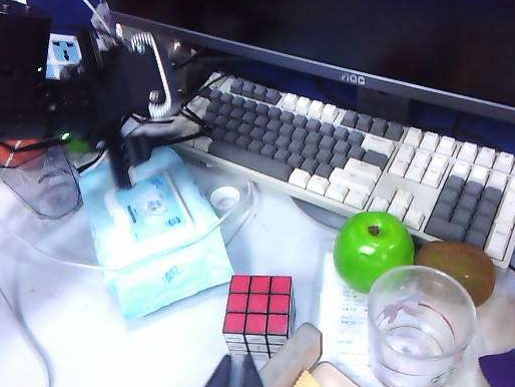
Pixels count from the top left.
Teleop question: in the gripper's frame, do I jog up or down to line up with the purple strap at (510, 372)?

It's down.

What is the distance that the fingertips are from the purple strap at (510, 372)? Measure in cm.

Roughly 32.7 cm.

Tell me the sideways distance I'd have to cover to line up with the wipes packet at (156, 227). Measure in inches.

5.1 in to the left, approximately.

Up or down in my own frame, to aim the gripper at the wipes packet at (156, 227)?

It's down.

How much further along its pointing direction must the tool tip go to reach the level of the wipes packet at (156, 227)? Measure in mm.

Looks like 331 mm.

